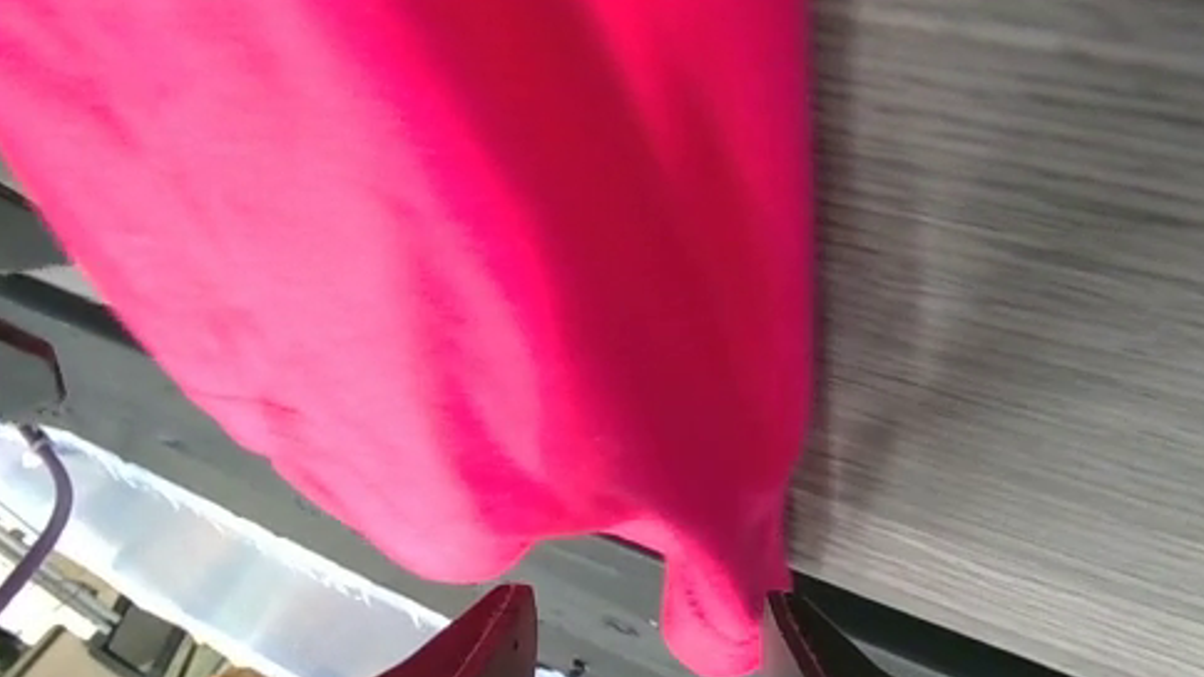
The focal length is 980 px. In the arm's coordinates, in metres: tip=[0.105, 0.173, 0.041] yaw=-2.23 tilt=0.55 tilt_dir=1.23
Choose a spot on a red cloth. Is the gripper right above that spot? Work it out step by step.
Red cloth: pixel (429, 170)
Going straight down, the gripper lands at: (666, 563)
Error right in the picture ~ -0.031 m
Error up in the picture ~ 0.063 m
Picture right, in the arm's axes = (cos(yaw), sin(yaw)) = (cos(-2.23), sin(-2.23)) = (-0.612, -0.790)
Picture up, in the arm's axes = (-sin(yaw), cos(yaw)) = (0.790, -0.612)
Move = error right * picture right + error up * picture up = -0.031 * (-0.612, -0.790) + 0.063 * (0.790, -0.612) = (0.069, -0.014) m
New position = tip + move = (0.105, 0.173) + (0.069, -0.014) = (0.174, 0.159) m
Distance to move = sqrt(0.069**2 + (-0.014)**2) = 0.070 m
Lined up (within 0.02 m)? 0.070 >= 0.02, so no
